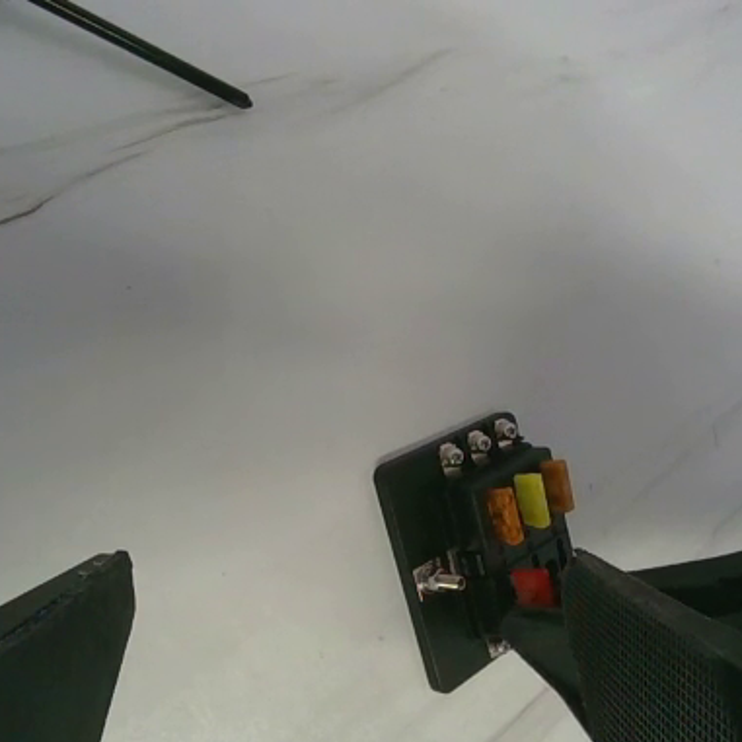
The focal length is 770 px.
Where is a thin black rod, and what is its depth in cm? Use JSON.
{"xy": [197, 78], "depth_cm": 21.3}
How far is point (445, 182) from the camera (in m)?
0.277
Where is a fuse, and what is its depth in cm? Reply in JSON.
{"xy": [499, 501], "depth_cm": 25.8}
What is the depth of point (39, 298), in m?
0.190
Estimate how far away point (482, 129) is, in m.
0.289
